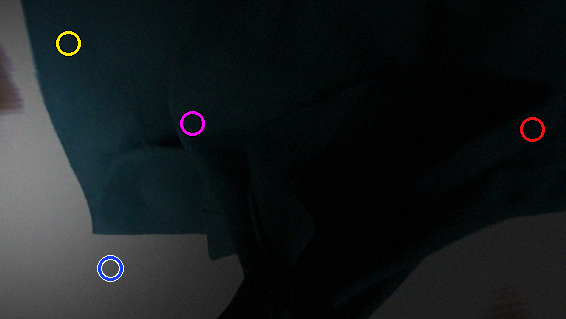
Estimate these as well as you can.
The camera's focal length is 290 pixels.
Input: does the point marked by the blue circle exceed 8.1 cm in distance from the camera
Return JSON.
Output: {"estimate": true}
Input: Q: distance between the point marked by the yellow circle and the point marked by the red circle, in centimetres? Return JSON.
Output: {"estimate_cm": 24.7}
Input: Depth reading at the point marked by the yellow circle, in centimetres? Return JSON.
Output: {"estimate_cm": 12.1}
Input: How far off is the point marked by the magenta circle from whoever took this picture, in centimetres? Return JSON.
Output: {"estimate_cm": 13.5}
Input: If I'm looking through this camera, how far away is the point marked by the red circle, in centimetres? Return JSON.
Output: {"estimate_cm": 16.9}
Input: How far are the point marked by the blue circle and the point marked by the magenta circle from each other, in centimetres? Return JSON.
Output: {"estimate_cm": 13.0}
